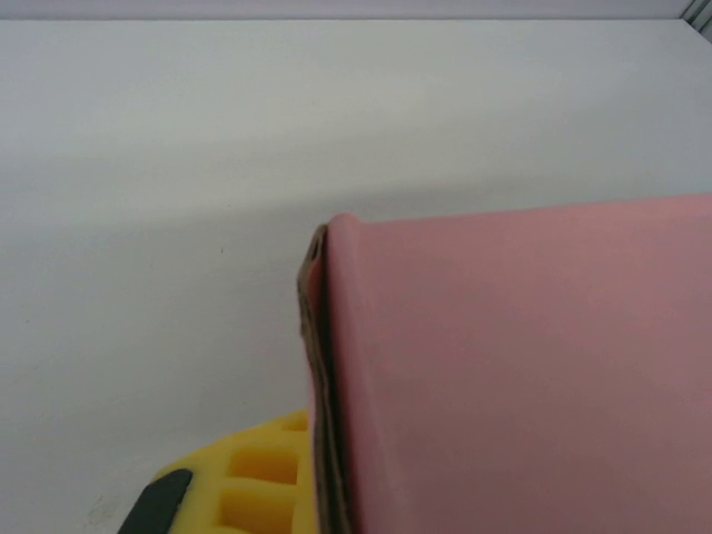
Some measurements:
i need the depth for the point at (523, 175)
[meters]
~0.365 m

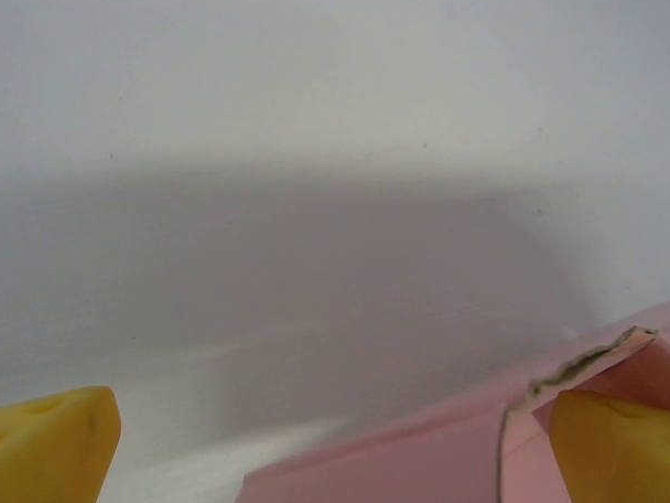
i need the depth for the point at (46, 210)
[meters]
~0.205 m

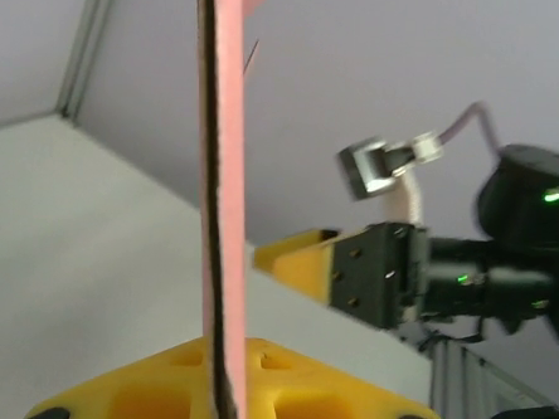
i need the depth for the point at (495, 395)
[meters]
~0.739 m

